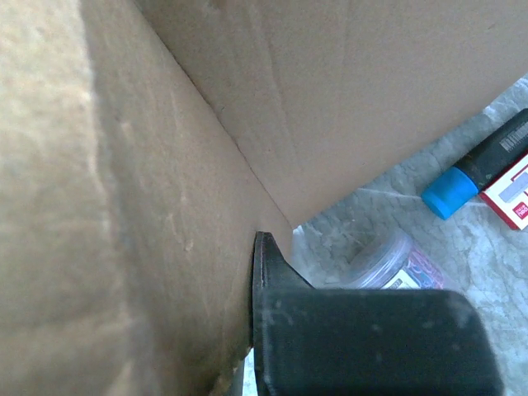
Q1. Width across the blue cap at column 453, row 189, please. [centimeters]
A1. 3.6 cm.

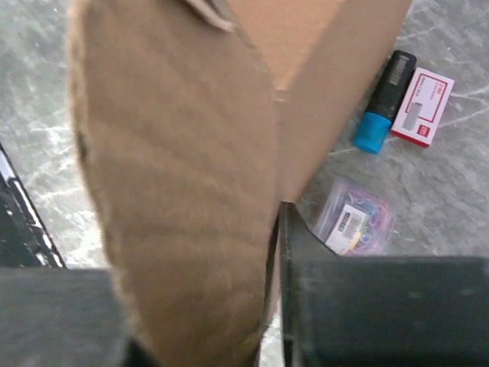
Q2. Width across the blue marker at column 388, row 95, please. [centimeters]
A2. 2.7 cm.

